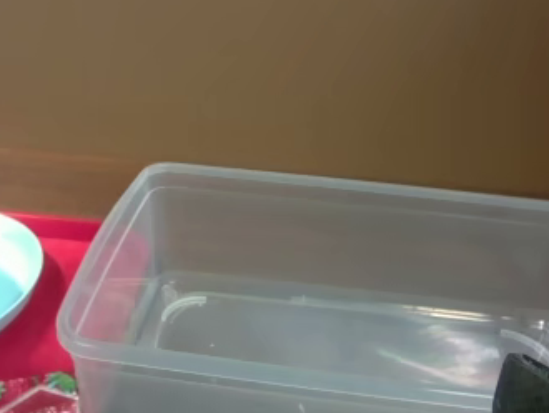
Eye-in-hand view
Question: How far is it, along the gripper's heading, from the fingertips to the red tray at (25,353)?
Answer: 188 millimeters

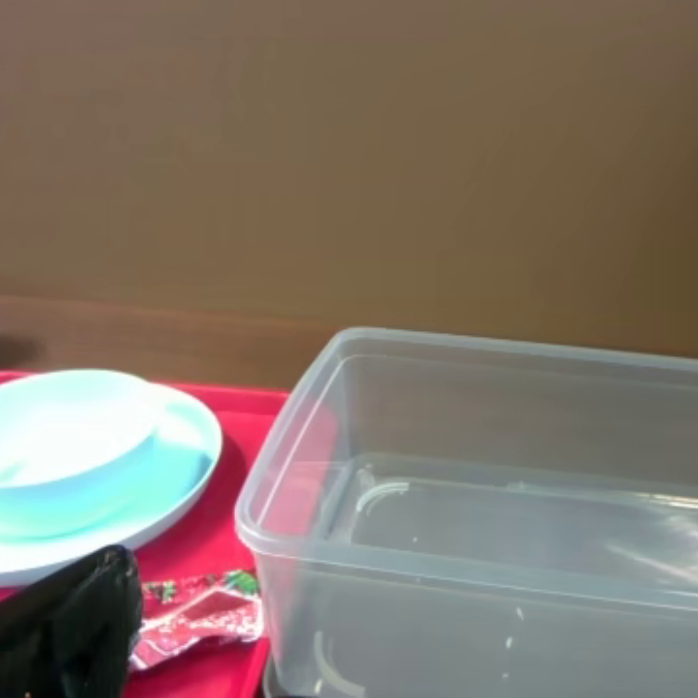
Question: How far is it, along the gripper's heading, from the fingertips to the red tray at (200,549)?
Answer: 188 millimeters

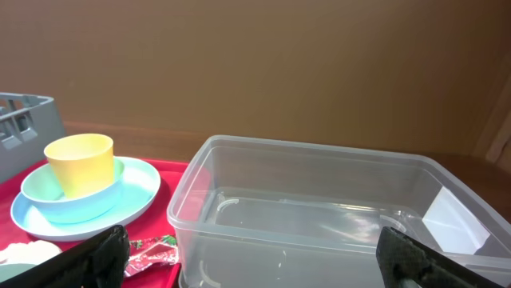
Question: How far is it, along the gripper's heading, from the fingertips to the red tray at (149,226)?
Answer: 188 millimeters

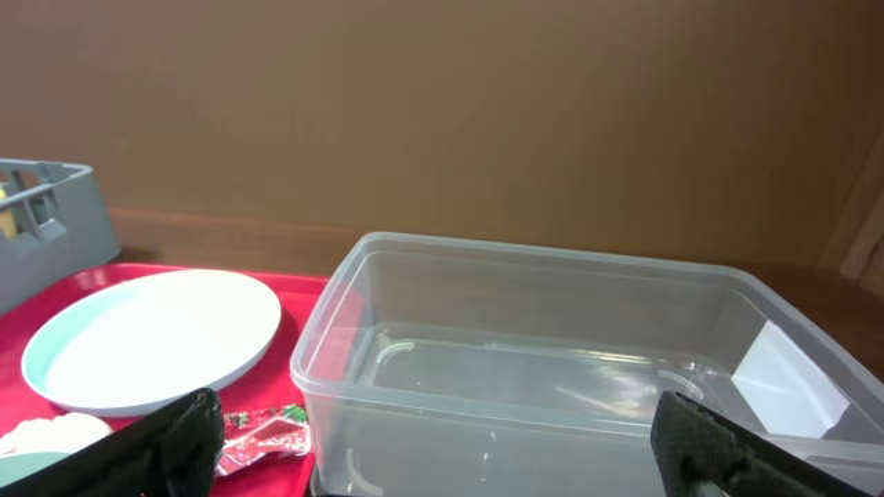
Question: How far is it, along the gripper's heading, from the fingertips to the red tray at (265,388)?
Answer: 193 millimeters

